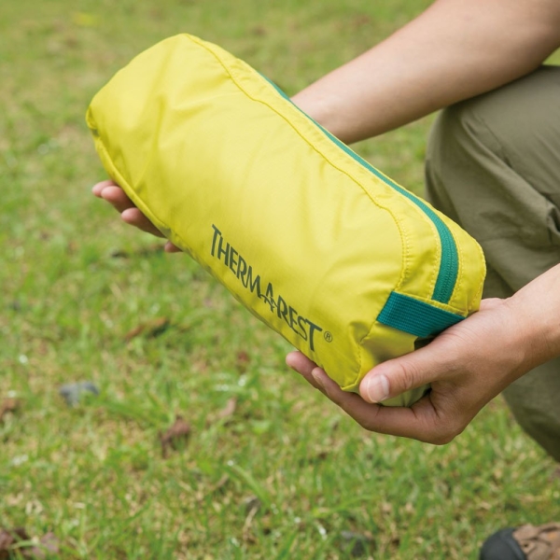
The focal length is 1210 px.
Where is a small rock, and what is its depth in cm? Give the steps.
Location: (77, 391)
Opposite edges: (61, 396), (95, 386)
Size in pixels = sqrt((95 - 61)^2 + (396 - 386)^2) = 35 px
True size ≈ 3.4 cm
Distance from the camera = focal length * true size / size in pixels = 1210 * 3.4 / 35 = 117.5 cm
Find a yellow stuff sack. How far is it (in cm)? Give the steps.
Location: (283, 211)
Opposite edges: (115, 77), (440, 331)
Size in pixels = sqrt((440 - 115)^2 + (331 - 77)^2) = 412 px
True size ≈ 27.0 cm
Distance from the camera = focal length * true size / size in pixels = 1210 * 27.0 / 412 = 79.3 cm
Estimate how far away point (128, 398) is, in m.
1.160
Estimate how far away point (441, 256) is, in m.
0.735
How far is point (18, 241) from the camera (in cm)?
147.6
